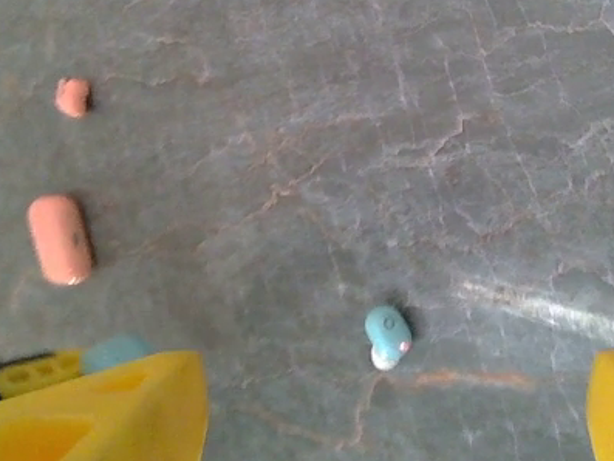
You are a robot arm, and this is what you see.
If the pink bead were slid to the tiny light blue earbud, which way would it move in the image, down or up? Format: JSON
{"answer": "down"}

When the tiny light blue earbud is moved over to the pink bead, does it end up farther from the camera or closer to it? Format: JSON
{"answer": "farther"}

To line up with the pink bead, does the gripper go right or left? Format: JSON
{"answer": "left"}

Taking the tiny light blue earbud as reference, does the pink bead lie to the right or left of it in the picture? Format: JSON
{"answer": "left"}

